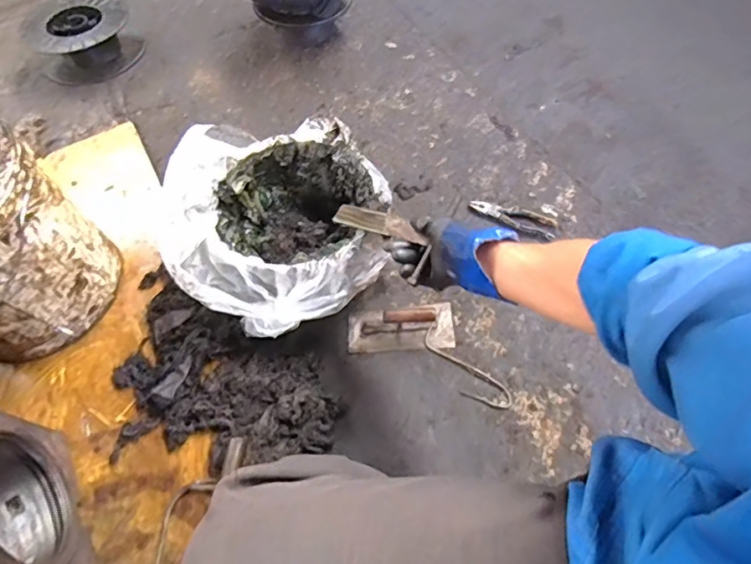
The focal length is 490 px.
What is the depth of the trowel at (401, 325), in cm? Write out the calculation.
Edges: (347, 331), (454, 326)
True span parallel to the image plane ≈ 19.4 cm
Span in pixels = √((454 - 347)² + (331 - 326)²) = 107 px
Distance = focal length × true span / span in pixels = 490 × 19.4 / 107 = 88.8 cm
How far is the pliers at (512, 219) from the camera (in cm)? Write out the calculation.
Edges: (469, 210), (558, 227)
True span parallel to the image plane ≈ 19.6 cm
Span in pixels = √((558 - 469)² + (227 - 210)²) = 91 px
Distance = focal length × true span / span in pixels = 490 × 19.6 / 91 = 105.5 cm
